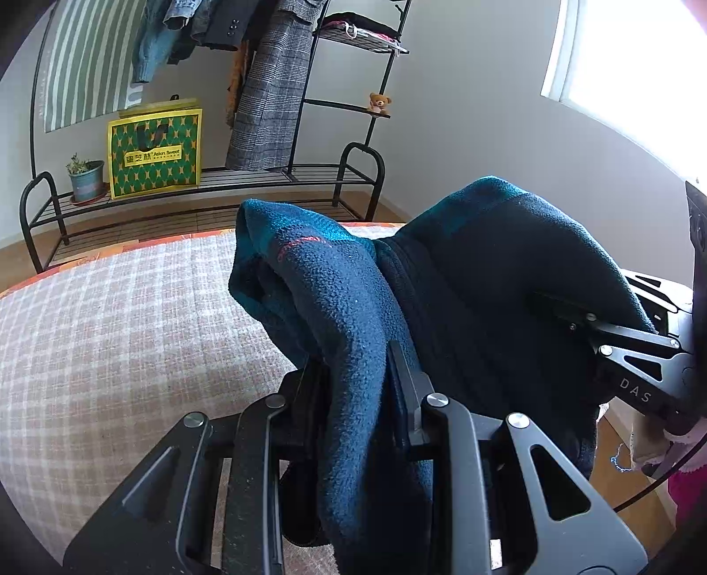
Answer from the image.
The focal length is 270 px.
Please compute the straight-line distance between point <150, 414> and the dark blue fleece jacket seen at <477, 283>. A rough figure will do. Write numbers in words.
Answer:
thirty-one centimetres
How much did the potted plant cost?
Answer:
I can't tell the plant's price from the photo.
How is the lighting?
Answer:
Bright daylight, with the window overexposed
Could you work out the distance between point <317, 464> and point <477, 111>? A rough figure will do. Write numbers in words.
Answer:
one hundred thirty-seven centimetres
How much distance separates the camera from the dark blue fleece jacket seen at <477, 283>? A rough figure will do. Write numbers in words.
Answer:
seventeen centimetres
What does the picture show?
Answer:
Black grippers hold a dark blue fleece item above a checked cloth surface, with a black metal clothes rack behind.
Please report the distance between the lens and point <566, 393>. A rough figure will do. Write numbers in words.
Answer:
eleven centimetres
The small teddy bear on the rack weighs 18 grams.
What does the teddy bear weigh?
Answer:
18 grams
